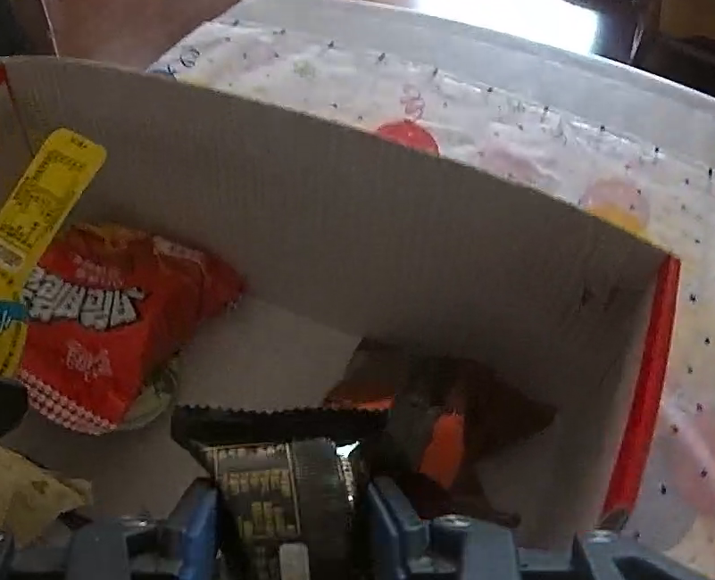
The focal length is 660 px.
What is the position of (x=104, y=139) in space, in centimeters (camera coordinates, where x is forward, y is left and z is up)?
(26.4, 10.6, 6.5)

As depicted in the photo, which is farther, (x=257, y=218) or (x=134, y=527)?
(x=257, y=218)

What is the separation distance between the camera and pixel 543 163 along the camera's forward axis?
0.37 m

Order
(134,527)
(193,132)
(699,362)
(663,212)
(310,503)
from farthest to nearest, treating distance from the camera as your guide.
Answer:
(663,212) > (699,362) > (193,132) > (310,503) > (134,527)

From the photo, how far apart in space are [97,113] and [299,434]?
182mm

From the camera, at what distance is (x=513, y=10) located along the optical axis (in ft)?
6.73

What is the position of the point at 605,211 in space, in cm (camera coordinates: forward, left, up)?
(35.1, -13.8, 4.5)

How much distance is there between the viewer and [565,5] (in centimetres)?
209.4

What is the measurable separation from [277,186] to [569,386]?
0.14 metres

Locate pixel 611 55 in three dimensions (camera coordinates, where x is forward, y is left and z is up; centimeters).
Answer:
(188.1, -79.7, 73.3)

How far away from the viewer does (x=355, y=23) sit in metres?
0.46

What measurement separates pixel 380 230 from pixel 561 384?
92 millimetres

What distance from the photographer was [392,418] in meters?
0.20

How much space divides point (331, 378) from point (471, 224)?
0.10 metres

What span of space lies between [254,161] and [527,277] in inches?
4.18

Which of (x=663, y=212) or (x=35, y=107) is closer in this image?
(x=35, y=107)

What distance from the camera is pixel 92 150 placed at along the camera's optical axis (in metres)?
0.20

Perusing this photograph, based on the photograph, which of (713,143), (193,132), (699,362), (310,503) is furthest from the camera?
(713,143)

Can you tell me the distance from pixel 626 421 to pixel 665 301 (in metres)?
0.04

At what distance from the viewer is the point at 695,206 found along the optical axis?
1.179ft

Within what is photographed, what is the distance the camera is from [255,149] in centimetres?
23.7

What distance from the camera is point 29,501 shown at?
0.644 ft
